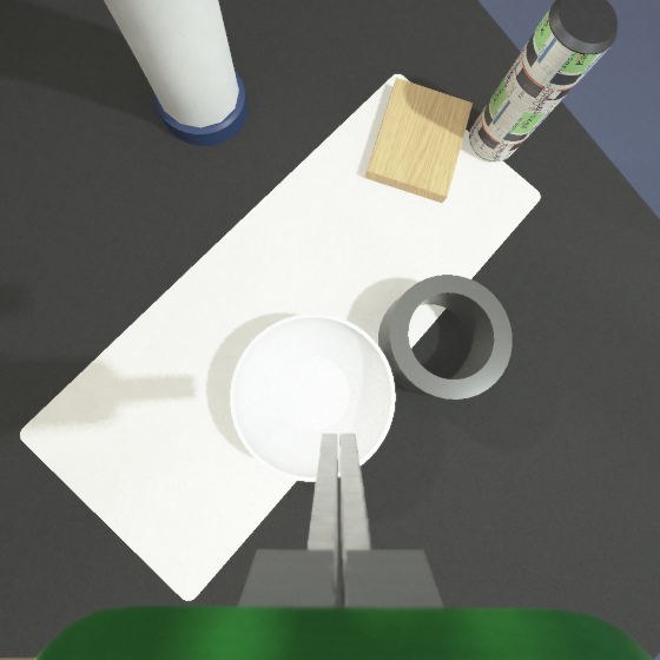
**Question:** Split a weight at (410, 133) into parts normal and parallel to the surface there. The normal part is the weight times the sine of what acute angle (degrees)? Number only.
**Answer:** 90

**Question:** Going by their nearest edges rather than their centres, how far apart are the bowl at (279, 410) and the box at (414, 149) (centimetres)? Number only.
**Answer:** 16.3

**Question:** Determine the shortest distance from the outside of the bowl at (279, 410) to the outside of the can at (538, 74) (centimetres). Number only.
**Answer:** 24.0

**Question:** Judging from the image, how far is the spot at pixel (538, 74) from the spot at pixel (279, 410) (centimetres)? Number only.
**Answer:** 35.5

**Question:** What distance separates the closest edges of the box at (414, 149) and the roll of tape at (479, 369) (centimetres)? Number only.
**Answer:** 9.4

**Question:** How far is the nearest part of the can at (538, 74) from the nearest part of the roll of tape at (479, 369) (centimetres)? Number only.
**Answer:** 15.5

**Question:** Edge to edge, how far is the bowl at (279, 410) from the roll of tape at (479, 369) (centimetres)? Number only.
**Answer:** 0.5

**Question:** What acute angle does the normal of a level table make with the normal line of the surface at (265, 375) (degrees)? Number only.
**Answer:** 41

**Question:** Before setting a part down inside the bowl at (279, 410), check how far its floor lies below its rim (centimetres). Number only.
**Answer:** 3.9

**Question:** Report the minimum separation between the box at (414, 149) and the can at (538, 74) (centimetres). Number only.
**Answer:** 0.8

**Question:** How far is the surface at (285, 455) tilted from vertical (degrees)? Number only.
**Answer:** 38

